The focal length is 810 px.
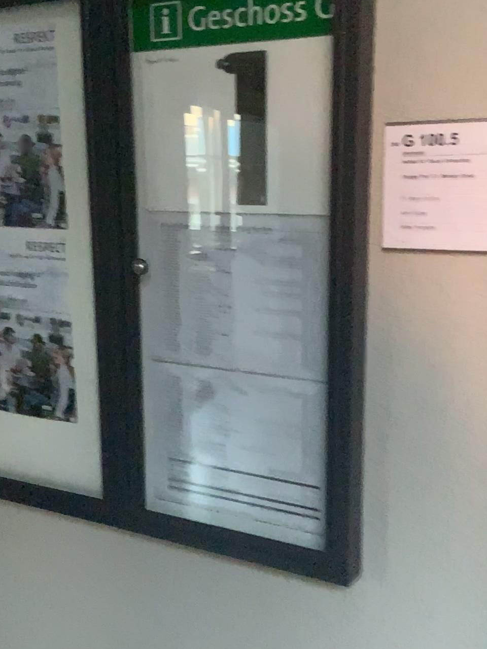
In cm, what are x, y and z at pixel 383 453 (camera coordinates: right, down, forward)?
(25, 23, 145)

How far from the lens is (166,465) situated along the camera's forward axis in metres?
1.70

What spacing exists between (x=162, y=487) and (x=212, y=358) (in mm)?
315

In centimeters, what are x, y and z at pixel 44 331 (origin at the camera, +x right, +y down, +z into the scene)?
(-44, 2, 184)

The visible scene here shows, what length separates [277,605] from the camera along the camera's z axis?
163 cm

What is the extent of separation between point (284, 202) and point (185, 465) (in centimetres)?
59

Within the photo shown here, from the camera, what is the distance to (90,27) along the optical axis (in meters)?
1.62

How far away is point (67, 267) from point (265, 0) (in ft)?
2.31

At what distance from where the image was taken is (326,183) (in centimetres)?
140

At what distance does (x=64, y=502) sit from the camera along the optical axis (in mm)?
1834

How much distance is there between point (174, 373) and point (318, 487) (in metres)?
0.38

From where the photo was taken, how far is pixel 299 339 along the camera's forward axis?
150 centimetres

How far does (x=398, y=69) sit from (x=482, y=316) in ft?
1.42

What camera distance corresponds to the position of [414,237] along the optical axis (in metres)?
1.36

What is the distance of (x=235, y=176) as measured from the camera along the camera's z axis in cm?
152

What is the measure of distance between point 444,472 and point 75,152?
3.23 feet

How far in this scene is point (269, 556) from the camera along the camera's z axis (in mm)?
1558

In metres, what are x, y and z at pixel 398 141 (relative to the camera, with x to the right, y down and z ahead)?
(0.26, -0.31, 1.34)
